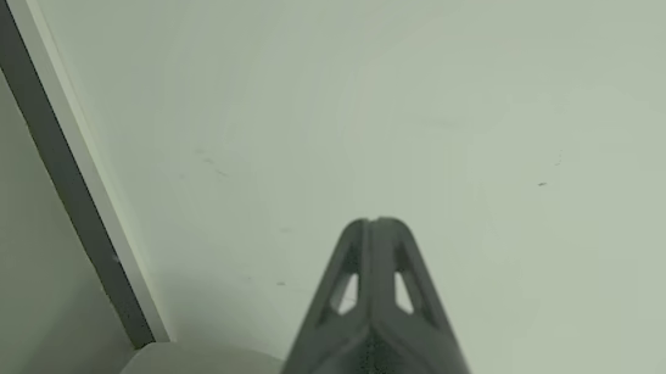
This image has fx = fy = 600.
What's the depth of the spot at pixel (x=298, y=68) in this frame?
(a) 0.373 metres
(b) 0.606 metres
(b)
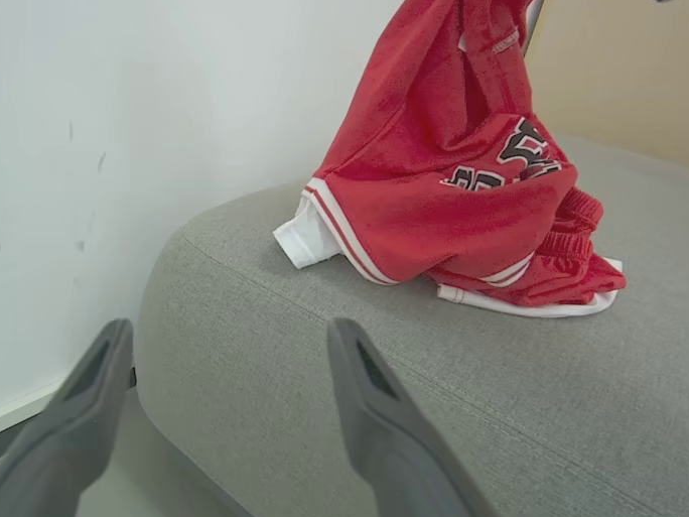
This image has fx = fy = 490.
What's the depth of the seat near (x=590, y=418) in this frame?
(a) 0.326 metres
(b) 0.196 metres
(a)
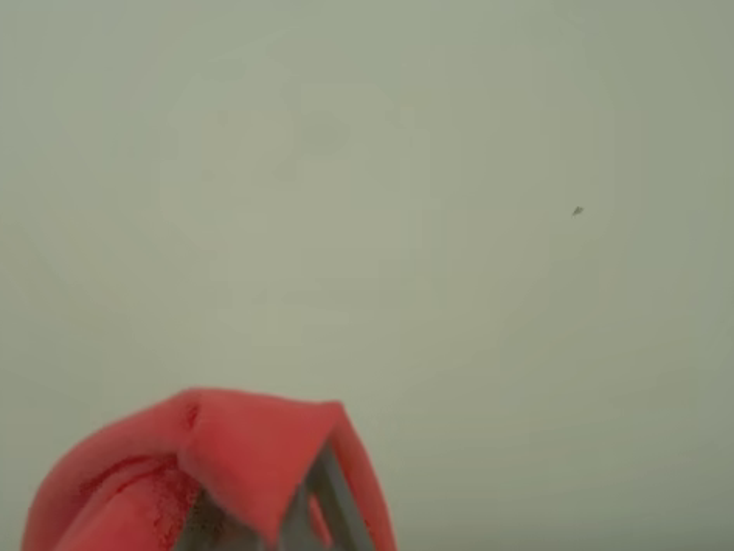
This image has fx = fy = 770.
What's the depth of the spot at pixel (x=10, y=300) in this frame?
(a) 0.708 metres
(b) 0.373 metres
(b)
